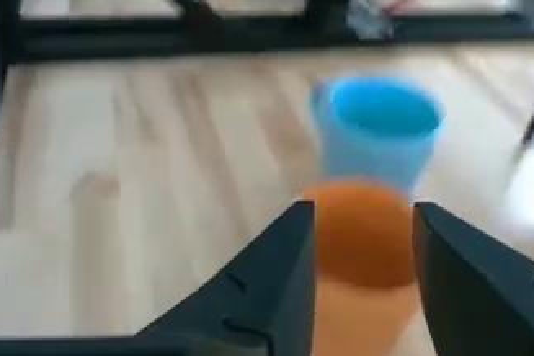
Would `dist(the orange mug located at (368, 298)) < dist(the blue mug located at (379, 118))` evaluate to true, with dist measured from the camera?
Yes.
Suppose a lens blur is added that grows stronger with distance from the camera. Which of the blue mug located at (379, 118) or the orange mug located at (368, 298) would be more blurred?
The blue mug.
